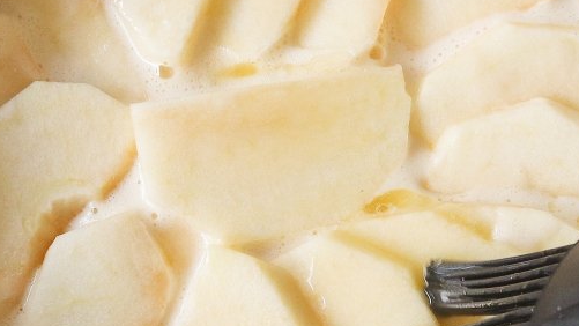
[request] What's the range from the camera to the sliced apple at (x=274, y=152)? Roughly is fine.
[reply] 44 centimeters.
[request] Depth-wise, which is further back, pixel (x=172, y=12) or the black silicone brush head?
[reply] Pixel (x=172, y=12).
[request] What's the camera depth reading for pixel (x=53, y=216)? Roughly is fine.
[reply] 45 centimeters.
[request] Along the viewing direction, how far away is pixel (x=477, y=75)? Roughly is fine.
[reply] 45 centimeters.
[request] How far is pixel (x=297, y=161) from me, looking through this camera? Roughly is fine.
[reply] 44 centimeters.
